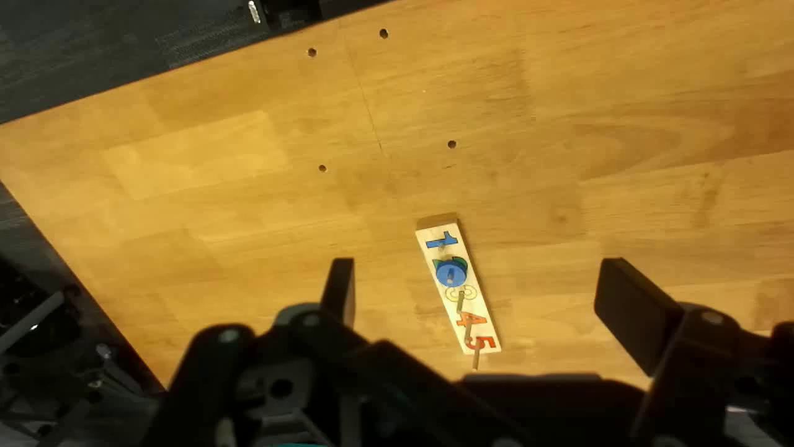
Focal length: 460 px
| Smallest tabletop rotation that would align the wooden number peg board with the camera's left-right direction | 69° |
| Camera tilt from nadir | 35° |
